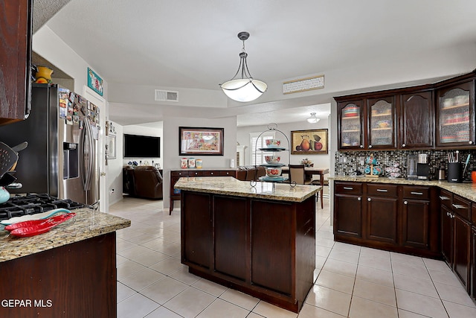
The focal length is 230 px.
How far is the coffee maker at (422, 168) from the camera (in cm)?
301.6
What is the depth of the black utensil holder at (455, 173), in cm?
267.6
